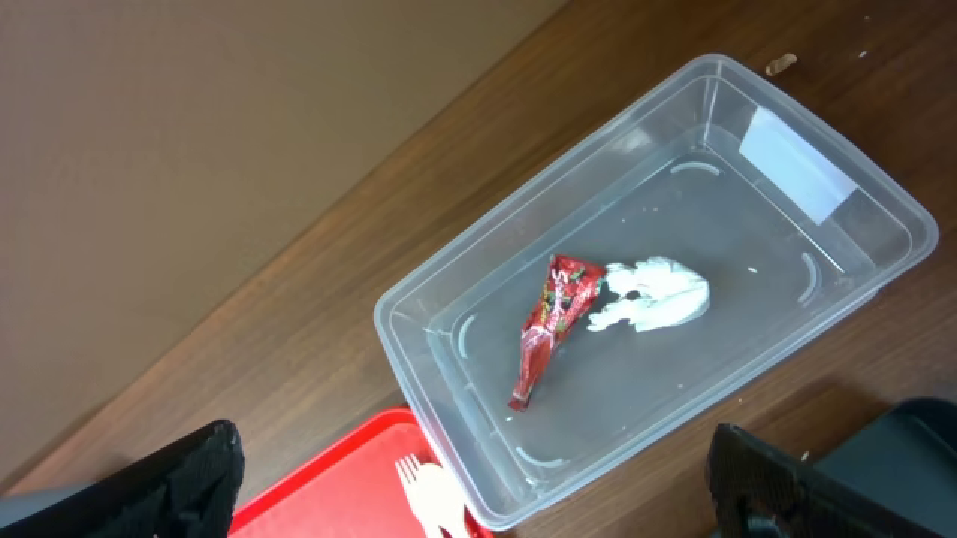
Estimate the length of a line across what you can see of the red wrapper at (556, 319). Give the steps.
Physical size ≈ 13.4 cm
Endpoints: (518, 410), (581, 260)
Size in pixels = sqrt((581 - 518)^2 + (410 - 260)^2) = 163 px
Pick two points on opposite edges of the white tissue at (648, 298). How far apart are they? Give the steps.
Physical size ≈ 5.4 cm
Endpoints: (648, 259), (648, 329)
Size in pixels = 329 - 259 = 70 px
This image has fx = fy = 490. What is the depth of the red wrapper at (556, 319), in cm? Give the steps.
Distance = focal length * physical size / size in pixels = 490 * 13.4 / 163 = 40.3 cm
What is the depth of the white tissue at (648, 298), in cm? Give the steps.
Distance = focal length * physical size / size in pixels = 490 * 5.4 / 70 = 37.8 cm
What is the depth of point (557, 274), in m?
0.413
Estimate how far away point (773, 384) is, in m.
0.355
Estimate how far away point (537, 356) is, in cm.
40.3
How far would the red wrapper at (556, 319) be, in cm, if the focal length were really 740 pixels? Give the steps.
Distance = focal length * physical size / size in pixels = 740 * 13.4 / 163 = 60.8 cm
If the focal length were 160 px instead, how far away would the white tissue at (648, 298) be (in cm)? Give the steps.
Distance = focal length * physical size / size in pixels = 160 * 5.4 / 70 = 12.3 cm
